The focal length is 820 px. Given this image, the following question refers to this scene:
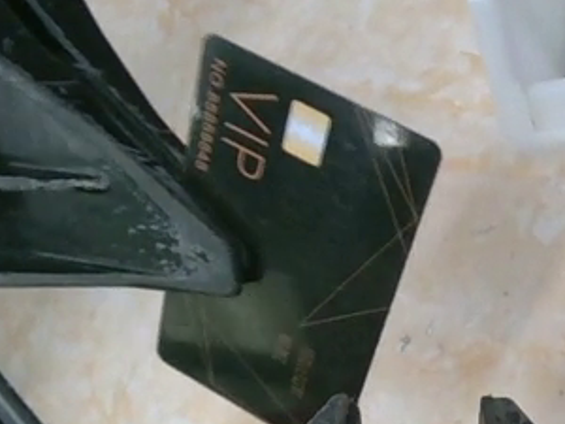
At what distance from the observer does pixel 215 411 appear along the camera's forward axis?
17.08 inches

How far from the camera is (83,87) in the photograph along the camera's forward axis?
0.188 metres

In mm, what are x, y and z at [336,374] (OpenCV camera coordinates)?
(12, 36, 179)

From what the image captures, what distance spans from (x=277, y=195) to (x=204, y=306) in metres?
0.036

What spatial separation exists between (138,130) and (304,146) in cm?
4.1

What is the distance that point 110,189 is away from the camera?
0.615 feet

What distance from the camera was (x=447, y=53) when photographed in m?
0.426

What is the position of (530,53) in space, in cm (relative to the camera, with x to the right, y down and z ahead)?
(10.6, -6.8, 34.4)

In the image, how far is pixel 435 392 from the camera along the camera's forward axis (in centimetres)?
35.6

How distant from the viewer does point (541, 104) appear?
0.328m

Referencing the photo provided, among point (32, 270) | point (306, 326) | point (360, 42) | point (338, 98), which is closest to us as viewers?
point (338, 98)

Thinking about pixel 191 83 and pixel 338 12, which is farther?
pixel 191 83

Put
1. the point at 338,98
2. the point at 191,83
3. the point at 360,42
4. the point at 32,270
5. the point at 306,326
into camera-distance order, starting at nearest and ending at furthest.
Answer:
the point at 338,98
the point at 306,326
the point at 32,270
the point at 360,42
the point at 191,83

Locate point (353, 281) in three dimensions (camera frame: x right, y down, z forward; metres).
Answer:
(0.015, 0.015, 0.170)

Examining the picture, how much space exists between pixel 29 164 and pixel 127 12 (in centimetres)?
44.4

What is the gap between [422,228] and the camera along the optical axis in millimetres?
394

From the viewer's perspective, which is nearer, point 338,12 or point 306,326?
point 306,326

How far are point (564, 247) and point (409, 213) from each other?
209 millimetres

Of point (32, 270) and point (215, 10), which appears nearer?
point (32, 270)

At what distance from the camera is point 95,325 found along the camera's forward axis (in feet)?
1.700

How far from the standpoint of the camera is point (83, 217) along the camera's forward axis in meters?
0.194

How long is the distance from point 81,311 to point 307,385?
1.214ft

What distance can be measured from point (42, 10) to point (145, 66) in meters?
0.390
